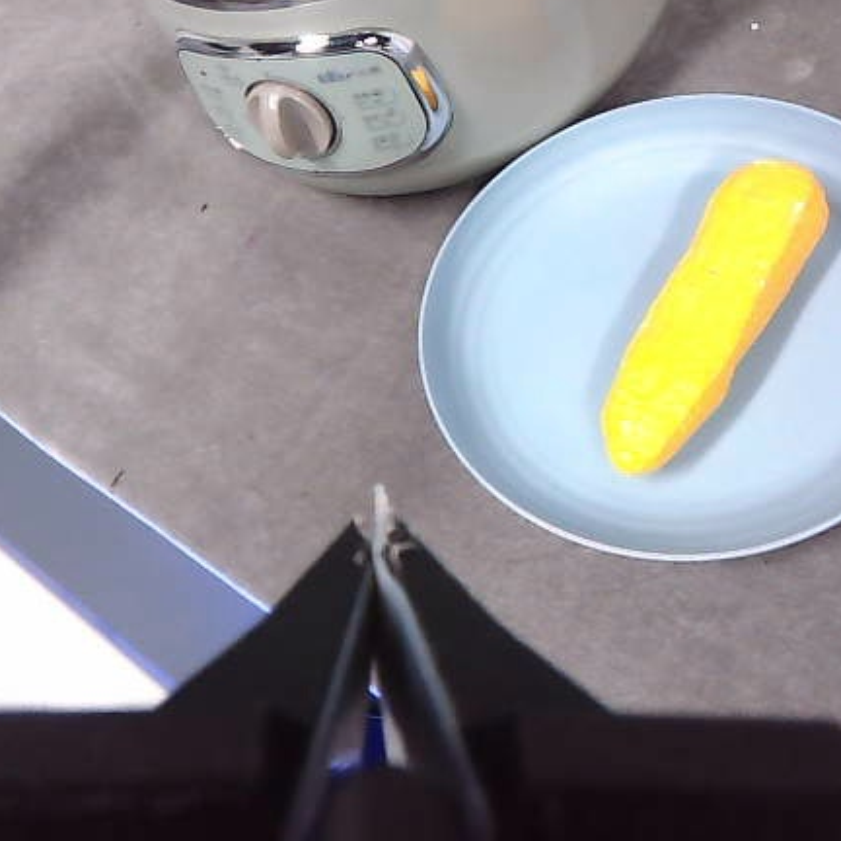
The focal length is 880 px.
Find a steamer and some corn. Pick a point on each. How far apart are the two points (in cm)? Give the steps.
Steamer: pixel (518, 24), depth ≈ 33.9 cm
Corn: pixel (717, 314), depth ≈ 31.3 cm
Offset in the image plane ≈ 13.1 cm
Depth offset = 33.9 - 31.3 = 2.6 cm
Straight-line distance = √(offset in the image plane² + depth offset²) = √(13.1² + 2.6²) = 13.4 cm
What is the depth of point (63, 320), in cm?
48.2
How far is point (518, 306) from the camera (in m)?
0.381
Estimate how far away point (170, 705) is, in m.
0.080
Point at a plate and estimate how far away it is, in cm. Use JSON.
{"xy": [518, 337], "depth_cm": 37.4}
